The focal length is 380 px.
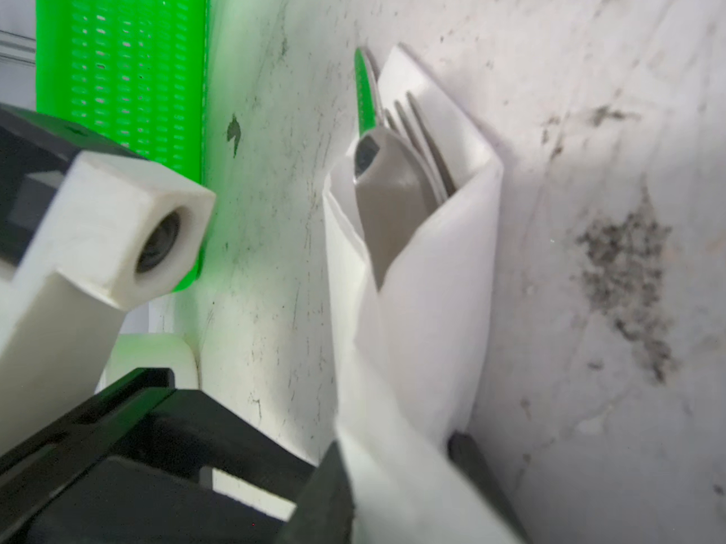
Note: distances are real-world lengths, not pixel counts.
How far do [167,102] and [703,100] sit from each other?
335 mm

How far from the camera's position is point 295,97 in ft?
0.587

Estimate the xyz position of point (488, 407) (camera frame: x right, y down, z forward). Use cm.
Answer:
(3.1, 3.1, 9.2)

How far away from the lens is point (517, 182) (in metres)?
0.082

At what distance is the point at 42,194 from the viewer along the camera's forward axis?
9.0 cm

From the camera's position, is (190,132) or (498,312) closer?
(498,312)

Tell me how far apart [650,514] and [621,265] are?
4.0 centimetres

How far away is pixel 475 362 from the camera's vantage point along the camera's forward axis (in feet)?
0.296

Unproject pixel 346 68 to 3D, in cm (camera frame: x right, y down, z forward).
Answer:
(-0.6, -7.3, 14.0)

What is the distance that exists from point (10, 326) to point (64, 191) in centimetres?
3.0

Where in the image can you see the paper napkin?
[427,323]

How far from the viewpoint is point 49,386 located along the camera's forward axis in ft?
0.371

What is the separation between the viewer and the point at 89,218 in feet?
0.298

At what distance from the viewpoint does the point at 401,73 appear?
109mm

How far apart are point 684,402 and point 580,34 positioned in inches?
2.58

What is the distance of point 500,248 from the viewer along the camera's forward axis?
0.285 ft

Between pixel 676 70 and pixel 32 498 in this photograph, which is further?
pixel 32 498

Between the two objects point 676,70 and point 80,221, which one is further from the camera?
point 80,221

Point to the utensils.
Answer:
(403, 176)
